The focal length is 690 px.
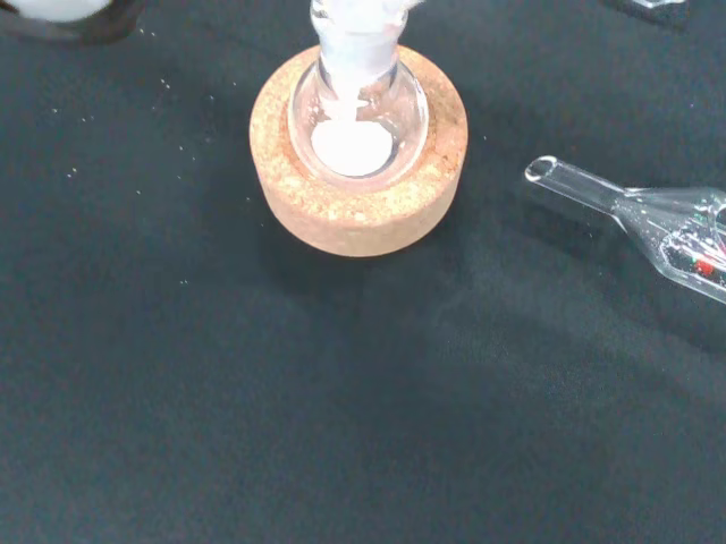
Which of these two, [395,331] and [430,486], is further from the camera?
[395,331]

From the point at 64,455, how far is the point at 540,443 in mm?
163

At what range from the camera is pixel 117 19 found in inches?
12.04

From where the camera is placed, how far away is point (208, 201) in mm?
274

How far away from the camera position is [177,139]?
284 mm

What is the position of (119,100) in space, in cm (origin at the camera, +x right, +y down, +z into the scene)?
(-10.2, -7.2, 29.0)

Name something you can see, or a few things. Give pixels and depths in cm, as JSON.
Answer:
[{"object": "flask", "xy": [357, 113], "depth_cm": 22.9}]

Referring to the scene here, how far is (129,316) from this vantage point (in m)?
0.255

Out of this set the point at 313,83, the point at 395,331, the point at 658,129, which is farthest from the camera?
the point at 658,129

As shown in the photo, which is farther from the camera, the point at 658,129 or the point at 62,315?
the point at 658,129

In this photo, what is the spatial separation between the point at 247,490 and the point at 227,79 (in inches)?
6.62

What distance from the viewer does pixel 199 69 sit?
0.974 ft

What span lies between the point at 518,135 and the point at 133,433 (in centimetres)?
18.8

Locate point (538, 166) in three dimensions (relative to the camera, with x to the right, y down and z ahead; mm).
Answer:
(66, -41, 268)

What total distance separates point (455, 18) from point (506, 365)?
0.158 m

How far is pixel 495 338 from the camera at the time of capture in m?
0.254

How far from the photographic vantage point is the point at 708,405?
24.7 cm

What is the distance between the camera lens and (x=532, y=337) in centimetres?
25.5
